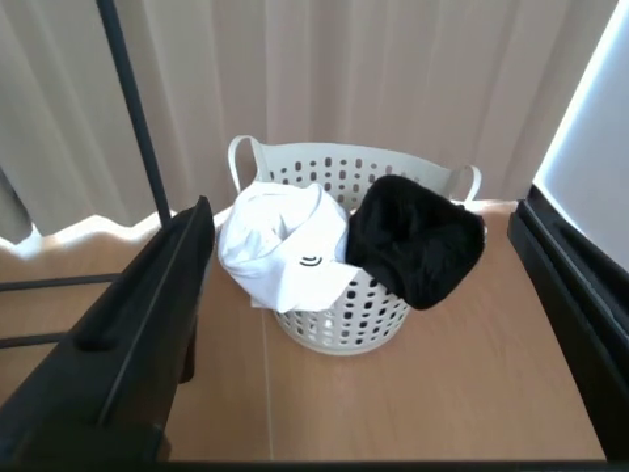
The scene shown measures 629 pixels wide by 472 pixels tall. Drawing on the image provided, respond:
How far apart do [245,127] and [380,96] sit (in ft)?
1.09

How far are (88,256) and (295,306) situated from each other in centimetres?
72.9

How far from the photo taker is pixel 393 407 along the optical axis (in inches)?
32.44

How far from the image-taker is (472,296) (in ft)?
3.39

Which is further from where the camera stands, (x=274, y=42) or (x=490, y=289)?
(x=490, y=289)

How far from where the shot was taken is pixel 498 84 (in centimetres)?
101.9

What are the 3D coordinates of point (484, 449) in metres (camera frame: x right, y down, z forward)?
(0.314, 0.394, 0.765)

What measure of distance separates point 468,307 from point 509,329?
10.2 cm

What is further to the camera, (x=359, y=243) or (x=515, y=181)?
(x=515, y=181)

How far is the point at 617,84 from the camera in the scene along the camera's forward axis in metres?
0.95

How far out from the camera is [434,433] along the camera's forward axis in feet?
2.58

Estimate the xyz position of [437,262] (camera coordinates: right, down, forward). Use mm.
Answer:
(181, 40, 620)

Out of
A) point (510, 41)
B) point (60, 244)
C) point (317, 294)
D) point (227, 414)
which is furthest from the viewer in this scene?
point (60, 244)

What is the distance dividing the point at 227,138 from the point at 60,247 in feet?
1.75

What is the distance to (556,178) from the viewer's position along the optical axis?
46.51 inches

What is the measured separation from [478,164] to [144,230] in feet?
3.12

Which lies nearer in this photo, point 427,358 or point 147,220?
point 427,358

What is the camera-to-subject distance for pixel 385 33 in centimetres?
90.2

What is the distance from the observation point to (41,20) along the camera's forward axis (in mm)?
800

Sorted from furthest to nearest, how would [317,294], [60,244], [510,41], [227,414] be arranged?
1. [60,244]
2. [510,41]
3. [227,414]
4. [317,294]

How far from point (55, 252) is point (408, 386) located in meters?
0.94

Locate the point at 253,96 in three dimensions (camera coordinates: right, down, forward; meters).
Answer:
(-0.138, -0.319, 0.980)

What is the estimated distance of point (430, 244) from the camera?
640mm
